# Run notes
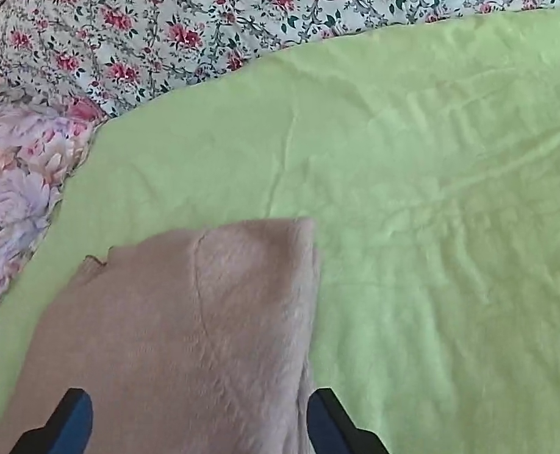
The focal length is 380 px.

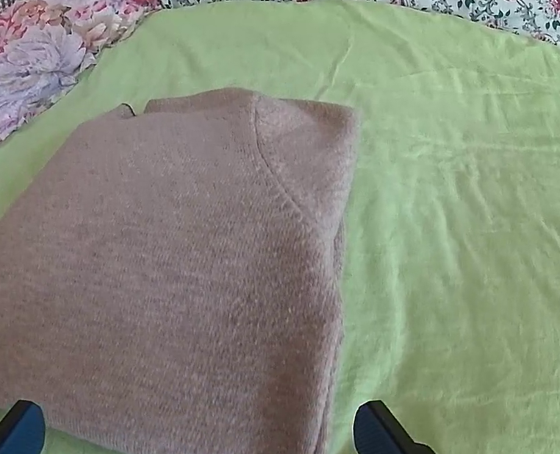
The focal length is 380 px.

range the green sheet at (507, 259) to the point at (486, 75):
27 centimeters
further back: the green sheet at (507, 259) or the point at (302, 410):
the green sheet at (507, 259)
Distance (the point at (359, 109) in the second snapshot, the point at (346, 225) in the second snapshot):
16 centimeters
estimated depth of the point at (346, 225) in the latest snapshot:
25 centimeters
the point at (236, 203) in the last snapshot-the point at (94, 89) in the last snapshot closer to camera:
the point at (236, 203) in the last snapshot
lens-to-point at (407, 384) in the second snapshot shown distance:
17 centimeters
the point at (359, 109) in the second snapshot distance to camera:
35 centimeters
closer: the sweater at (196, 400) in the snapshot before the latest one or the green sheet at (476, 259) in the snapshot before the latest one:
the sweater
